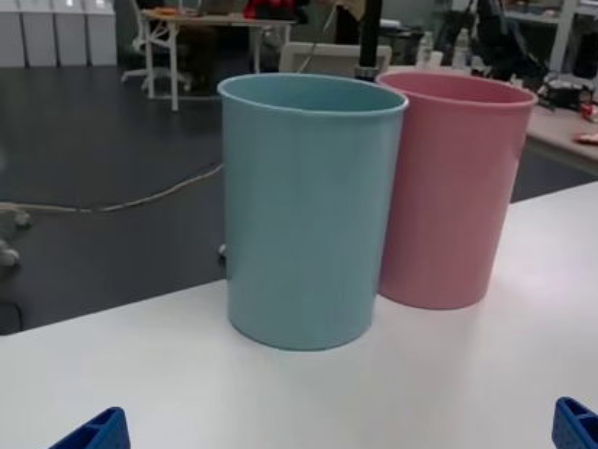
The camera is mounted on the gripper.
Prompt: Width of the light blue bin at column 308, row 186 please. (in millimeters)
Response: Somewhere near 142 millimeters.

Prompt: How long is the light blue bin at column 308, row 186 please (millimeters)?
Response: close to 266 millimeters

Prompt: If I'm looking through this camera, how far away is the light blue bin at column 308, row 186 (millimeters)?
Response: It's 449 millimeters away.

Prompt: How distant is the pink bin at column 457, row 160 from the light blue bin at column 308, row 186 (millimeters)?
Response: That's roughly 162 millimeters.

